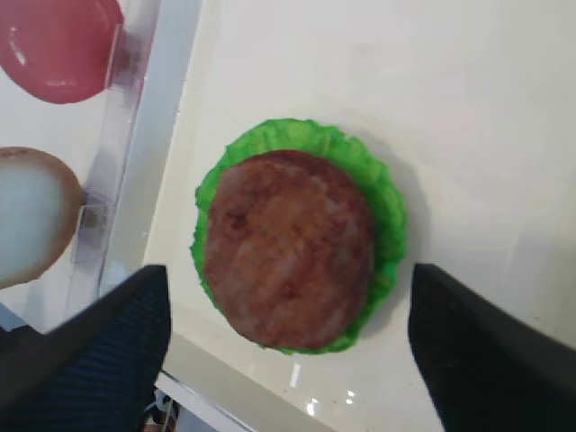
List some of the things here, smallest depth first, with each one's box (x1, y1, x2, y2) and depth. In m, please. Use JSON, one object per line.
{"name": "brown toy burger patty", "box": [204, 150, 374, 349], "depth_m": 0.174}
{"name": "green toy lettuce", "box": [191, 119, 408, 355], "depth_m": 0.198}
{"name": "red toy tomato slice", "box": [0, 0, 123, 104], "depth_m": 0.268}

